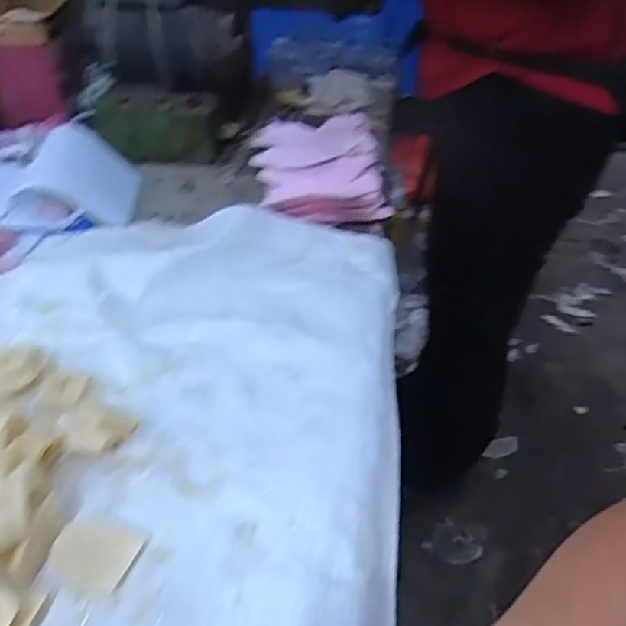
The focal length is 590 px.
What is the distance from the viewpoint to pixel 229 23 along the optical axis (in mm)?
695

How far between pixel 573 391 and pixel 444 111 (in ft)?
3.093

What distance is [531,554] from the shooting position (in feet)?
3.580

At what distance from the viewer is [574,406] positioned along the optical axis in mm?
1390

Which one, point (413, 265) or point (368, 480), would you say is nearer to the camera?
point (368, 480)

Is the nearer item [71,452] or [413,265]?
[71,452]

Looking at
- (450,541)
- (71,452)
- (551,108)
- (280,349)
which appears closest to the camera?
(71,452)

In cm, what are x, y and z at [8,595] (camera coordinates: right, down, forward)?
(-16.5, 15.3, 31.4)

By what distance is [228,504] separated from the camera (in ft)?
1.259

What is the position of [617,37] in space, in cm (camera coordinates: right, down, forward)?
(30.7, -27.7, 60.0)

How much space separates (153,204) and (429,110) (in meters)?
0.363

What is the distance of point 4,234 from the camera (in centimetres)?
59.3

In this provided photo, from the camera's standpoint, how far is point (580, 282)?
1783 mm

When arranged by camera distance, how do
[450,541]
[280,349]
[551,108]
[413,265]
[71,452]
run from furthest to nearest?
[413,265], [450,541], [551,108], [280,349], [71,452]

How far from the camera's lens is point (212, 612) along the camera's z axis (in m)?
0.332

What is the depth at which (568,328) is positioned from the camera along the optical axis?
160.6 centimetres

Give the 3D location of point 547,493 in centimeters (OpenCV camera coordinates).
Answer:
(48.2, 37.1, 120.5)

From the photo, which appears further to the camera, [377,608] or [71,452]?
[71,452]

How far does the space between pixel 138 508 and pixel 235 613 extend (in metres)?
0.095

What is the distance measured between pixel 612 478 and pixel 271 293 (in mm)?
1032

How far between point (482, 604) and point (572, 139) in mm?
789

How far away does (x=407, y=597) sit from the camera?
1.018m

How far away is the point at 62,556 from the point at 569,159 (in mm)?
699
